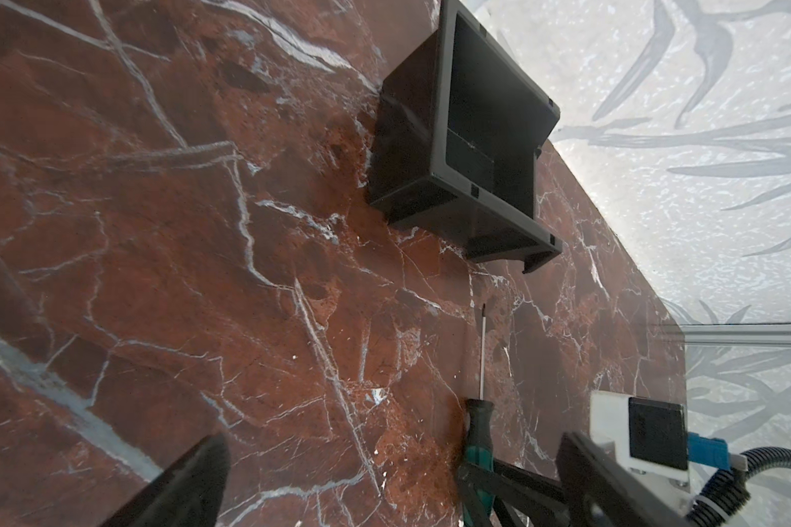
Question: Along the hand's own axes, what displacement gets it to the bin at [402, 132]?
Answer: 9 millimetres to the right, 58 millimetres up, 173 millimetres forward

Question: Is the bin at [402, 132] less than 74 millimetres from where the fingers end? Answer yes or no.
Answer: no

